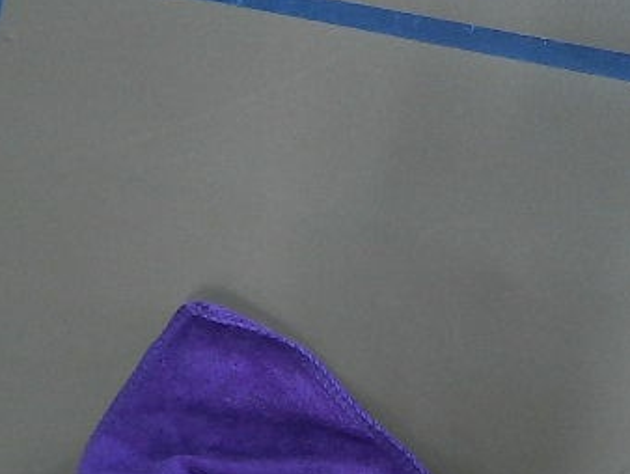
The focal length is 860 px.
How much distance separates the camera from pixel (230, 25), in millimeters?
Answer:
Roughly 370 mm from the viewpoint.
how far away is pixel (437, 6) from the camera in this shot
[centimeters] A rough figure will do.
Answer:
The camera is 34 cm from pixel (437, 6).
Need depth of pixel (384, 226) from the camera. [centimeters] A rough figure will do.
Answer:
The depth is 35 cm.
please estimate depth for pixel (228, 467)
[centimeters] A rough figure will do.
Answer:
It's 35 cm away.
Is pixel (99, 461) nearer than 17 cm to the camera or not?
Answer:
no
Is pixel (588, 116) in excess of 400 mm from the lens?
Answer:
no
